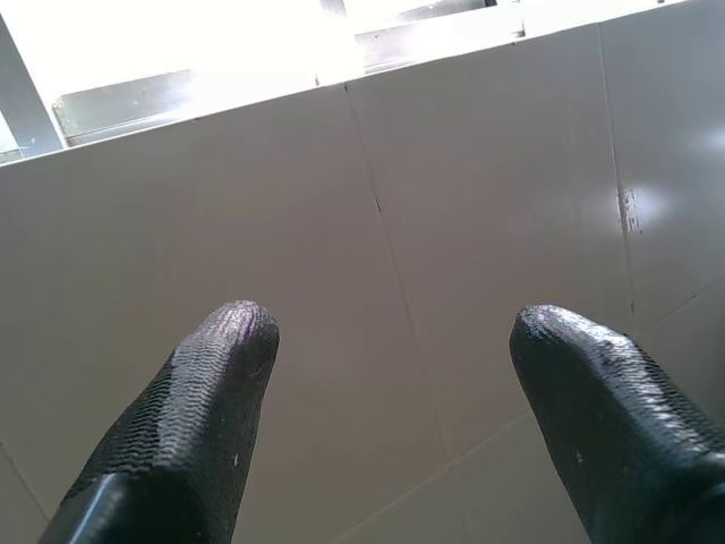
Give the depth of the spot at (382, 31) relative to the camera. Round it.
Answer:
The spot at (382, 31) sits about 13 in away.
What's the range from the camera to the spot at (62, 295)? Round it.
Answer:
Estimated at 8 in.
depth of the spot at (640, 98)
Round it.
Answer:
It's roughly 13 in from the lens.
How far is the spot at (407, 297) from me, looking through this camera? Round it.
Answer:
It's roughly 11 in from the lens.
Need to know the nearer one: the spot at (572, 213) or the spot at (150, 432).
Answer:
The nearer one is the spot at (150, 432).
